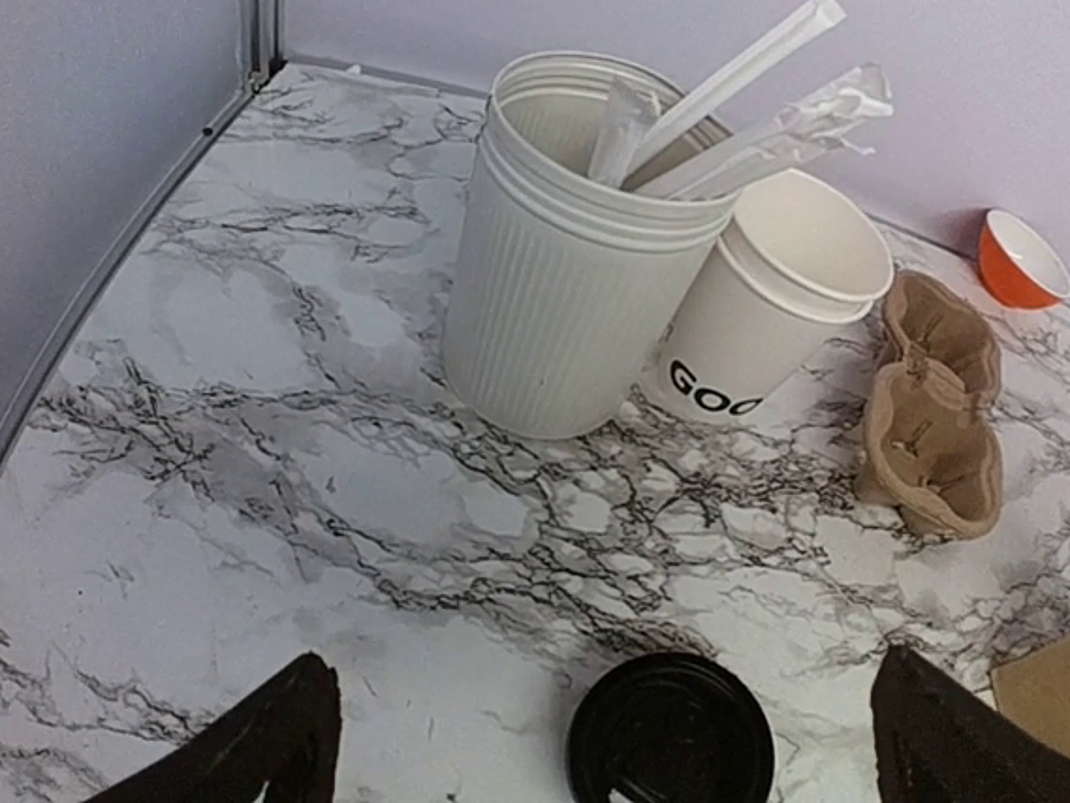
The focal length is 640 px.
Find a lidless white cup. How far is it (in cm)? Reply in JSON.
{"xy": [739, 322], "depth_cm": 27.9}
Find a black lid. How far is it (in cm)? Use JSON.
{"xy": [668, 732], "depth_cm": 23.8}
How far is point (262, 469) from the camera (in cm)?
26.3
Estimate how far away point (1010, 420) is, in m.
0.442
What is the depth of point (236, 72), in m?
0.466
